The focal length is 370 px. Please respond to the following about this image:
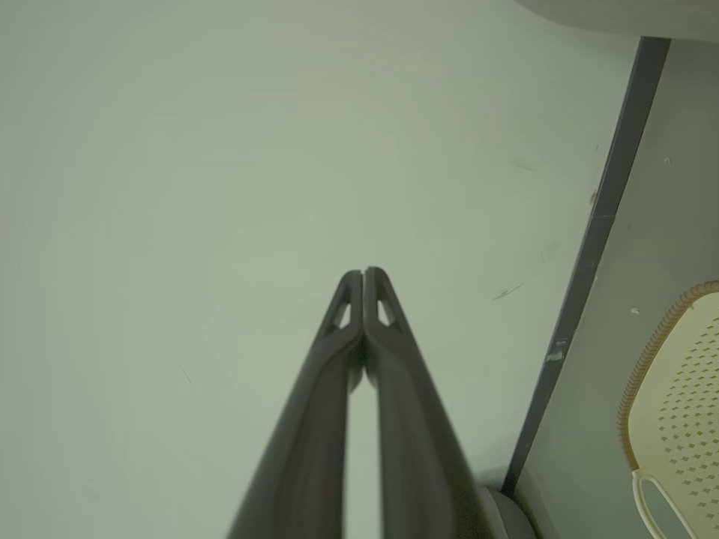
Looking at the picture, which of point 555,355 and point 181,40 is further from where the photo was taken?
point 555,355

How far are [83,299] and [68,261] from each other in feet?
0.19

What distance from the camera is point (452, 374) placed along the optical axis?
65.9 centimetres

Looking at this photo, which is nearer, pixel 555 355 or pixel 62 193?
pixel 62 193

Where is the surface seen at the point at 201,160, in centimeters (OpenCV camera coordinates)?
(-21.0, -14.5, 49.4)

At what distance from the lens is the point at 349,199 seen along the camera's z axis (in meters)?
0.55

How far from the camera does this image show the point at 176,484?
0.62 meters

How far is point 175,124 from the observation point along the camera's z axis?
47.7 cm

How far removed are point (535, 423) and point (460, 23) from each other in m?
0.71

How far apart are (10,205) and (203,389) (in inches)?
14.43

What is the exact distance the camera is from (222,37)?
0.46 metres

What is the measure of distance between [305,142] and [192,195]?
170 millimetres

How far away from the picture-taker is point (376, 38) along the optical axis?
499mm

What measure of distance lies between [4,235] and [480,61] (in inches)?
27.03

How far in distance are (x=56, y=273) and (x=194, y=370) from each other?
23.6 cm

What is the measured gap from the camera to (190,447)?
0.61 metres

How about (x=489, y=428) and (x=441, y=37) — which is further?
(x=489, y=428)

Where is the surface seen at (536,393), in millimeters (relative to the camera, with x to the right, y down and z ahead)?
(338, 237, 699)

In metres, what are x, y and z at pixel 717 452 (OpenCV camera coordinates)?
(0.375, 0.191, 0.369)

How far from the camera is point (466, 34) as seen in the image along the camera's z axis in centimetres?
51.5

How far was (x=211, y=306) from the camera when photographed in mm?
550
